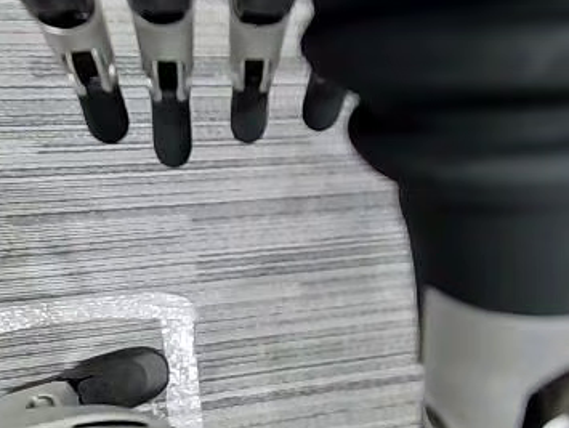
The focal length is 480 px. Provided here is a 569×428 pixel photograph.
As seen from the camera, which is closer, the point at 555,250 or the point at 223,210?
the point at 555,250

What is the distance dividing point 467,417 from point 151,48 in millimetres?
124

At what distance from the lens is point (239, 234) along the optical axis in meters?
0.596

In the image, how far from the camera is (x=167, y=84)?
0.155 meters

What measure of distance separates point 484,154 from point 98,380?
52.7 centimetres

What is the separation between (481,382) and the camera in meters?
0.076

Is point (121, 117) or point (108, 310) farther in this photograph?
point (108, 310)

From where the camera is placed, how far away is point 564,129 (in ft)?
0.158

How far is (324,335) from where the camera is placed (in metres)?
0.610

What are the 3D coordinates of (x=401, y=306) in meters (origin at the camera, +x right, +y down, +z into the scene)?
(0.151, 0.121, 0.649)

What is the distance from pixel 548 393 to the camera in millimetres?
76

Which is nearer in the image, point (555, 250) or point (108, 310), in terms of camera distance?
point (555, 250)

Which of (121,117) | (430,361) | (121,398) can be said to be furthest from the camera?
(121,398)

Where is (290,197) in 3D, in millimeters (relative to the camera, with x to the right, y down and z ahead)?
(8, -20, 625)

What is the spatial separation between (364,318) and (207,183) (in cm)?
26.3

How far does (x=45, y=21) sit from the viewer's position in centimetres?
12.3

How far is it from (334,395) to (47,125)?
477 mm

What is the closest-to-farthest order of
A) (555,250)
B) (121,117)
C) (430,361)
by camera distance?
(555,250) < (430,361) < (121,117)

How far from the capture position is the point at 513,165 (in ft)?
0.172

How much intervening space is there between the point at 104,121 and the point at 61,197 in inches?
16.26

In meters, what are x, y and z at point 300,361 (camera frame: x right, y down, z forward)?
(0.020, 0.182, 0.595)

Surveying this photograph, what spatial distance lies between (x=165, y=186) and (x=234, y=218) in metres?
0.093

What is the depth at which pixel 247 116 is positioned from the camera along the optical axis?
0.616 feet
